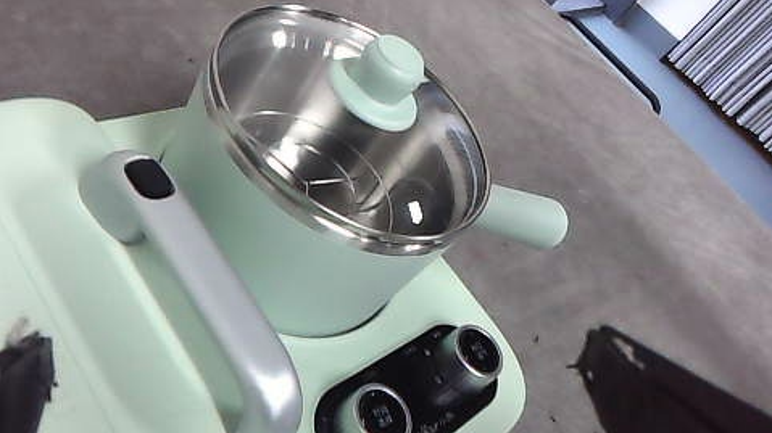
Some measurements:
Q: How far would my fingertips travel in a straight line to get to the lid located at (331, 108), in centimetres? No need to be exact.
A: From the end effector fingertips to the lid located at (331, 108) it is 25 centimetres.
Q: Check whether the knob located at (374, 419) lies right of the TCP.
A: Yes.
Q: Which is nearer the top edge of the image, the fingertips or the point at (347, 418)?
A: The fingertips are nearer the top of the image than the point at (347, 418).
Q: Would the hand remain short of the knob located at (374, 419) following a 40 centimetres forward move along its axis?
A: No.
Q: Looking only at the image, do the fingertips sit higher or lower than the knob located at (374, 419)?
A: In the image, the fingertips appear higher than the knob located at (374, 419).
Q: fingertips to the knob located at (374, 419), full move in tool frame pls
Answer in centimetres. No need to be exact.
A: The hand-frame displacement from the fingertips to the knob located at (374, 419) is 2 centimetres to the right, 15 centimetres down and 17 centimetres forward.
